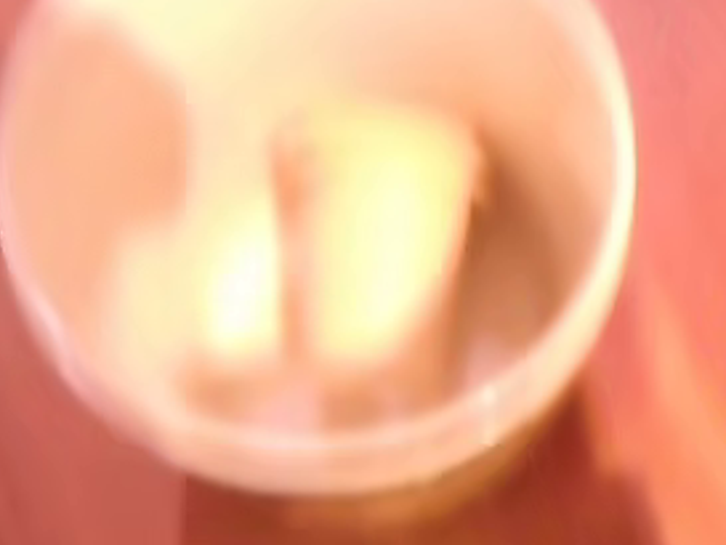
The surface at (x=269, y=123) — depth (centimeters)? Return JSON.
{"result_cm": 21.6}

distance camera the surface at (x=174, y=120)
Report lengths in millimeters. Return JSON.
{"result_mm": 199}

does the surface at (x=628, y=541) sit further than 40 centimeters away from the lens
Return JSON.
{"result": false}

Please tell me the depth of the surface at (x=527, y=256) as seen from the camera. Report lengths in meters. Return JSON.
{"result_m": 0.213}

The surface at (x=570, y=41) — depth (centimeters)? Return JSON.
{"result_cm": 16.3}

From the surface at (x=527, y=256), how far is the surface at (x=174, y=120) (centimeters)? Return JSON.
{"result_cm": 6.3}

